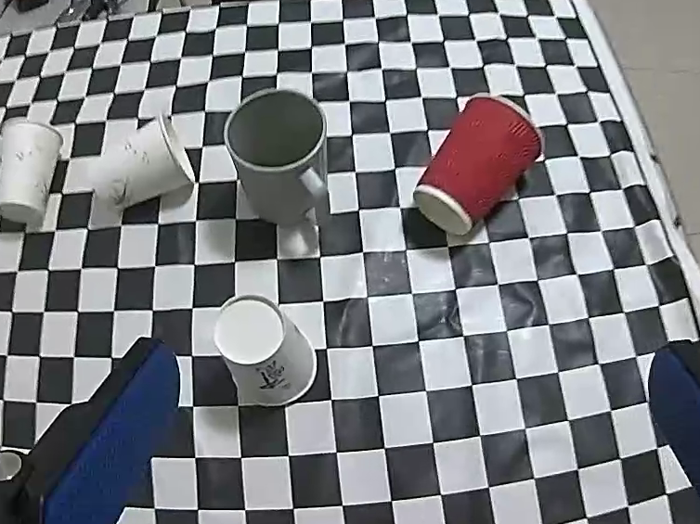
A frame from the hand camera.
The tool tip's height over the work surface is 13.8 inches.
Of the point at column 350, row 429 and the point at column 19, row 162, the point at column 350, row 429 is lower.
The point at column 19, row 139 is 2.6 inches above the work surface.
